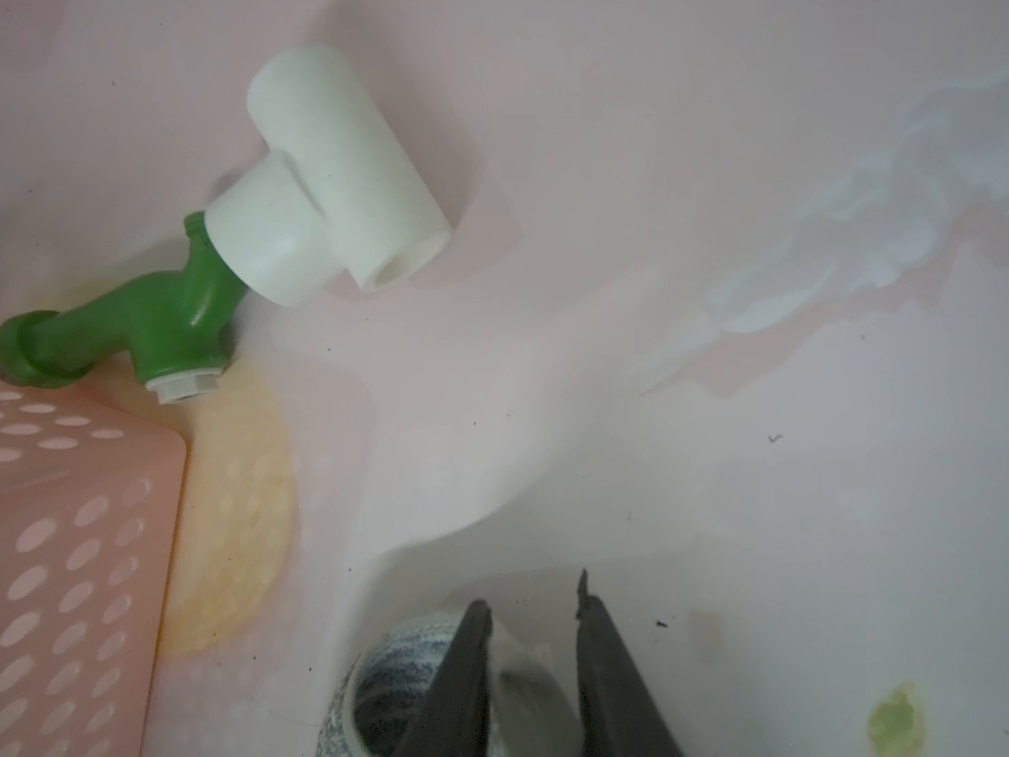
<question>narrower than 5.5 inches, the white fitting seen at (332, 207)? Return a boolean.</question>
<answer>True</answer>
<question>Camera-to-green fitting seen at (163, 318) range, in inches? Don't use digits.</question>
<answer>Six inches.</answer>
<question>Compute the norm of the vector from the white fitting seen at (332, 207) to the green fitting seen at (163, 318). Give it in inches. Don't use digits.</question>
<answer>Three inches.</answer>
